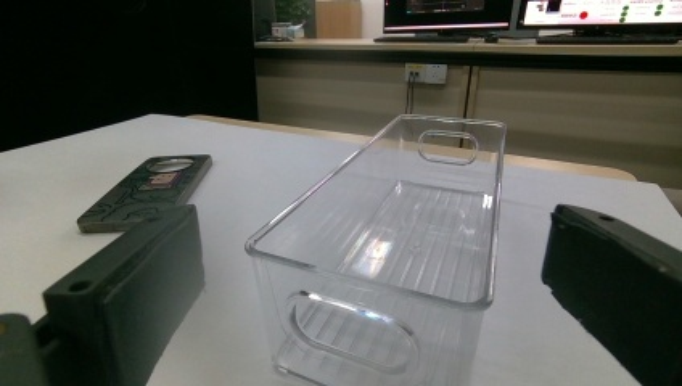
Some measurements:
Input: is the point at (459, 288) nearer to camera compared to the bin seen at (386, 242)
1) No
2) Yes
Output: 2)
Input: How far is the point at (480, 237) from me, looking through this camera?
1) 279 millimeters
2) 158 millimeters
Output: 1)
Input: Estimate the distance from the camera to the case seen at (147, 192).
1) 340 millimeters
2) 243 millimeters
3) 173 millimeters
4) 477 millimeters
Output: 1)
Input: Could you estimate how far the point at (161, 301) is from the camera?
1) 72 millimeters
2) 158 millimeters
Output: 1)
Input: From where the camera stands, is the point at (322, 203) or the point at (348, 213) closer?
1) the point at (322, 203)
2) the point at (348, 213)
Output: 1)
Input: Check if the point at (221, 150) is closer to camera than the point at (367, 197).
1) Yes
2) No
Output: 2)
